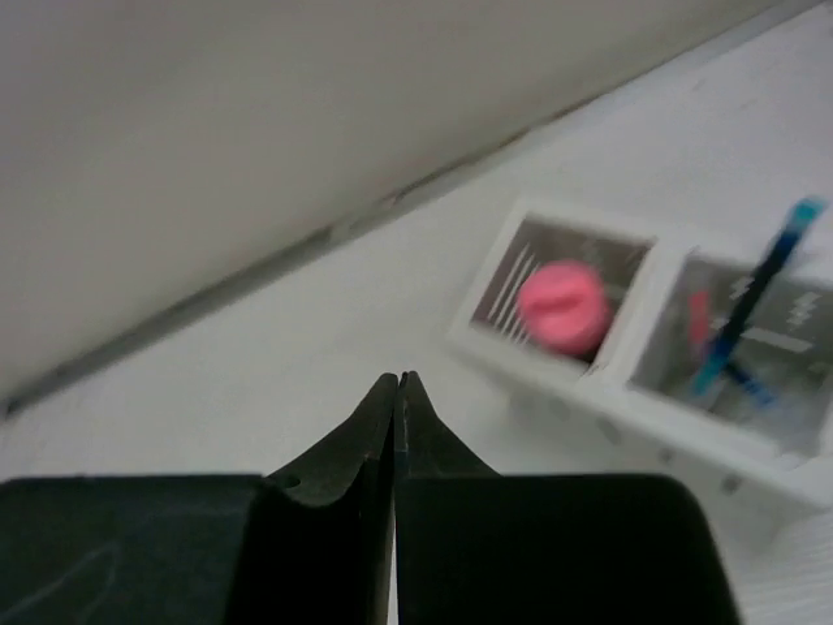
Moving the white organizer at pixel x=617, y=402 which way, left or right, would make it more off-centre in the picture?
Right.
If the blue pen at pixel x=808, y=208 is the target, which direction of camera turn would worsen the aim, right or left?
Left.
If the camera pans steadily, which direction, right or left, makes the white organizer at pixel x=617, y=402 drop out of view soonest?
Left.
